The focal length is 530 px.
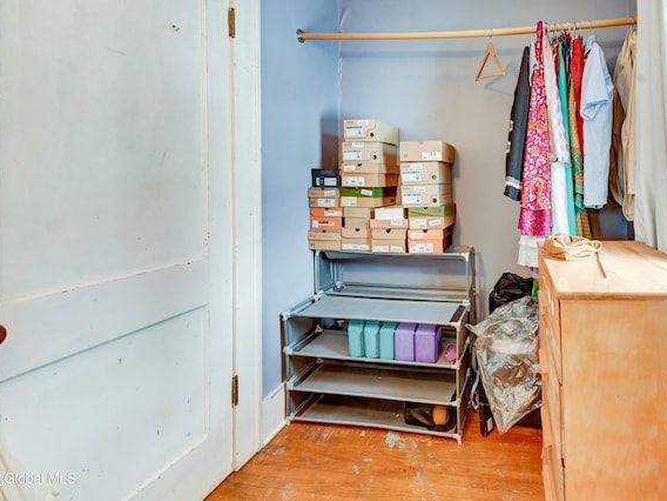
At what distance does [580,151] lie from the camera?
2.35m

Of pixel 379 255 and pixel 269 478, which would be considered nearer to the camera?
pixel 269 478

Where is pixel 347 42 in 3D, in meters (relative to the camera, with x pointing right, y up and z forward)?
(0.08, 1.21, 3.07)

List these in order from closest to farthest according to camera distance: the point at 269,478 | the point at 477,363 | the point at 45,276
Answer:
the point at 45,276 → the point at 269,478 → the point at 477,363

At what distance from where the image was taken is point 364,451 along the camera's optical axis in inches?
88.6

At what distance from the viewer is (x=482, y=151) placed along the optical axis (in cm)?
289

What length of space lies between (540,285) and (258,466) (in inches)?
50.8

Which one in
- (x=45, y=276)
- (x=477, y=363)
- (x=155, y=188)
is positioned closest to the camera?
(x=45, y=276)

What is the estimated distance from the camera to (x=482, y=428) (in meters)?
2.37

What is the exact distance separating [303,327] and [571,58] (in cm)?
180

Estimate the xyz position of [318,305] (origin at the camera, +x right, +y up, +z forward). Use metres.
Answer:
(-0.07, -0.28, 2.66)

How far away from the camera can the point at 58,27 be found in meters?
1.21

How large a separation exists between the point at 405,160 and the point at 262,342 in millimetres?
1112

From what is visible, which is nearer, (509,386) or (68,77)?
(68,77)

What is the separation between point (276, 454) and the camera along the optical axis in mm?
2209

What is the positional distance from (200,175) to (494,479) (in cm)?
158

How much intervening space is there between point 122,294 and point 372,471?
1237 millimetres

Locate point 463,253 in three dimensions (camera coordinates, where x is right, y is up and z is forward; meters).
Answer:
(0.64, -0.01, 2.61)

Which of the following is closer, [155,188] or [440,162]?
[155,188]

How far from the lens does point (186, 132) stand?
1.72 m

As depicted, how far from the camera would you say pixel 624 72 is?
92.3 inches

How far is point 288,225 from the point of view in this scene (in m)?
2.51

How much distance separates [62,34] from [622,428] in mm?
1497
